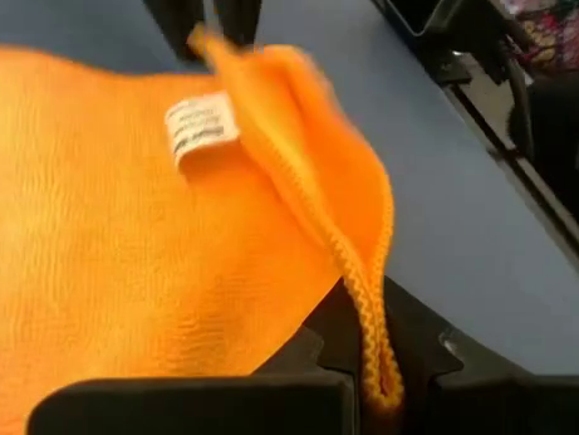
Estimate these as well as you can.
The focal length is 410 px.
**Which sits further from the lens, the point at (35, 253) or the point at (442, 348)?**
the point at (35, 253)

**What's the depth of the point at (53, 342) in this frame?**
I'd estimate 11.3 centimeters.

**please estimate depth for the point at (253, 289)**
About 12.8 centimeters from the camera.

**Which has more distance from the camera: the point at (511, 175) or the point at (250, 323)?**
The point at (511, 175) is farther.

**In this picture, how far from the camera is the point at (166, 273)?**
It's about 12.7 centimeters away.

